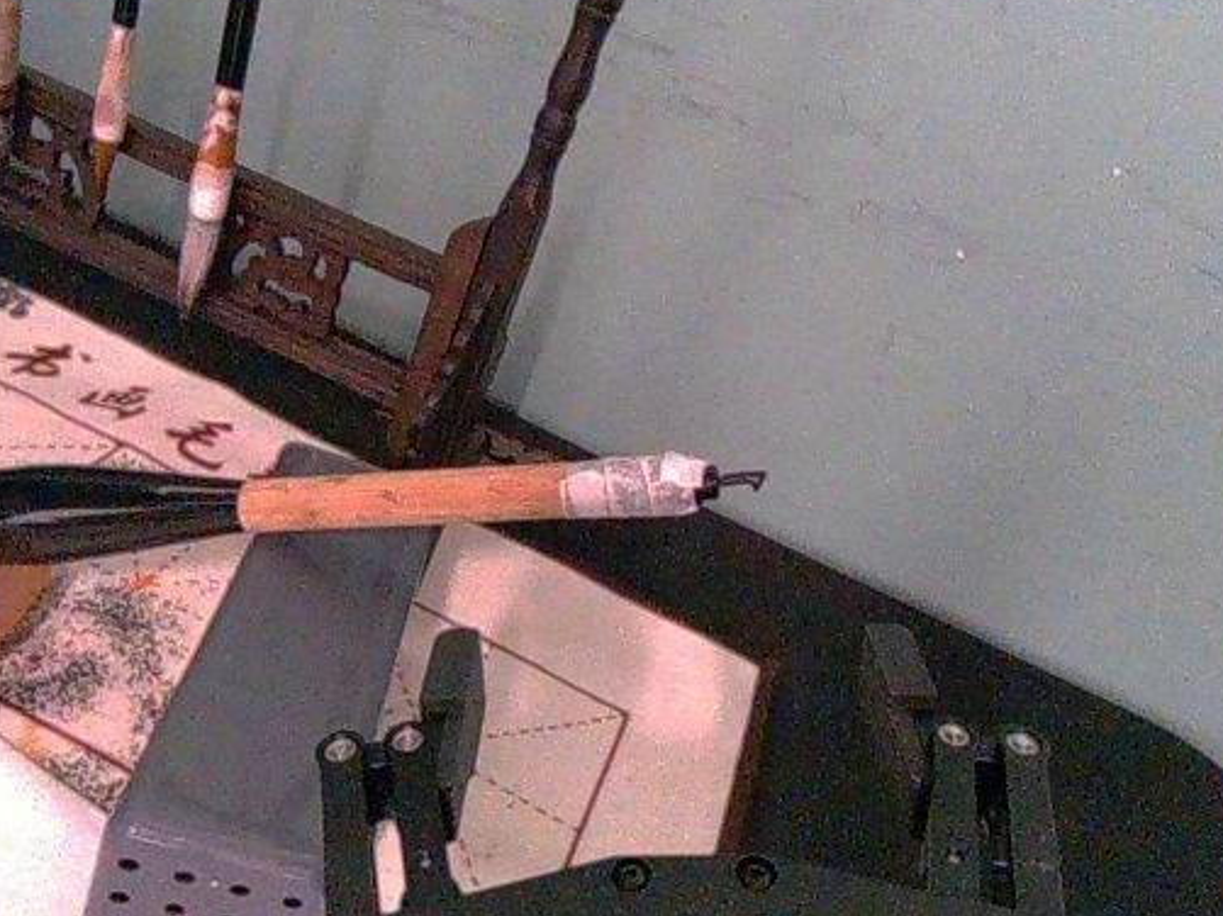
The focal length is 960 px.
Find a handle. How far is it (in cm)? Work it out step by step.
Pixel: (654, 486)
Opposite edges: (239, 510), (706, 482)
Apparent size = sqrt((706 - 239)^2 + (510 - 482)^2) = 468 px
Real size ≈ 11.3 cm
Depth = focal length * real size / apparent size = 960 * 11.3 / 468 = 23.2 cm
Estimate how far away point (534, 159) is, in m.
0.293
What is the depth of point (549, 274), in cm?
43.6
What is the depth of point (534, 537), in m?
0.379
